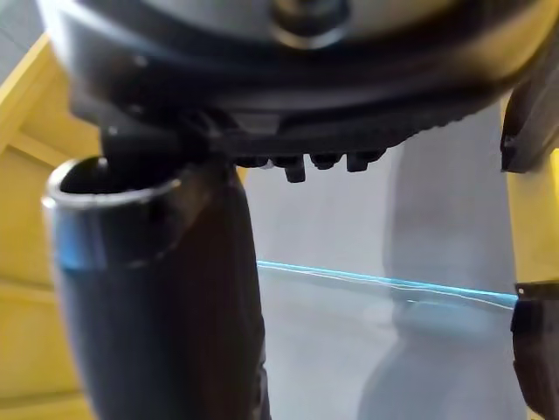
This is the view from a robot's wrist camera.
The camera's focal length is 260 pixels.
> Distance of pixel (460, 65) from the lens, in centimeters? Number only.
4.3
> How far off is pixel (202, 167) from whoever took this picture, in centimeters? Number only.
5.1
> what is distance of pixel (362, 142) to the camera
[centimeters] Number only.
6.8
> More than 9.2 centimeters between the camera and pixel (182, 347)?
no
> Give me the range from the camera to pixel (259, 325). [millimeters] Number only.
90
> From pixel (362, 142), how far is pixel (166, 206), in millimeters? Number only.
50
